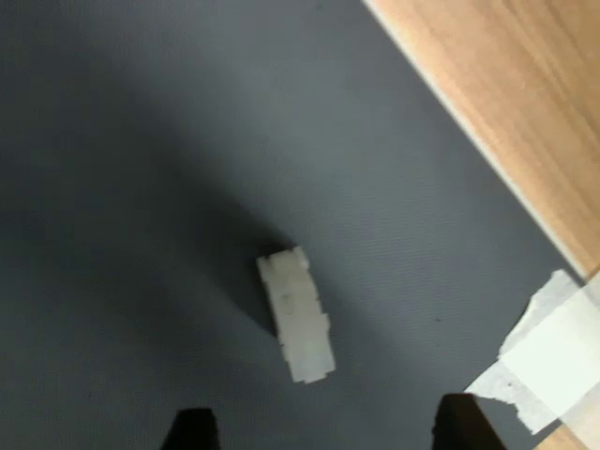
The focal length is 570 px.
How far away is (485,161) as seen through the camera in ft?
0.521

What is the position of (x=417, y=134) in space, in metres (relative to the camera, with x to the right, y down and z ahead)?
(0.032, -0.024, 0.154)

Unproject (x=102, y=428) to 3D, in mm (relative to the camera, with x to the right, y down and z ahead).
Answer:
(-57, 59, 165)

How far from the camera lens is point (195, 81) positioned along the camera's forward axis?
14.4cm

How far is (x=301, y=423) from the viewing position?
17.3cm

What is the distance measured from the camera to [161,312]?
0.158 metres

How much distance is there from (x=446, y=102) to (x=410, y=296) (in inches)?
2.19

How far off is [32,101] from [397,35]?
9.3 cm

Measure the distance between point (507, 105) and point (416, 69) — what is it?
0.028 m

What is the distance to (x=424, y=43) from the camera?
15.0 centimetres

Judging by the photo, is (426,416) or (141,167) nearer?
(141,167)

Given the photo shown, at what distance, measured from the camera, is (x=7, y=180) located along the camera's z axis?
0.476 ft

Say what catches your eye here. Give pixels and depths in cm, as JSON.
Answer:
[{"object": "white terminal", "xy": [297, 315], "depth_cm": 14.4}]

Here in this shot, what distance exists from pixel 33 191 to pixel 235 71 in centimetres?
6.0

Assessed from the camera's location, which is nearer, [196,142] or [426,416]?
[196,142]

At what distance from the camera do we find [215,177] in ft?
0.494

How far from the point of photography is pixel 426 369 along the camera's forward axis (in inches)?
6.81
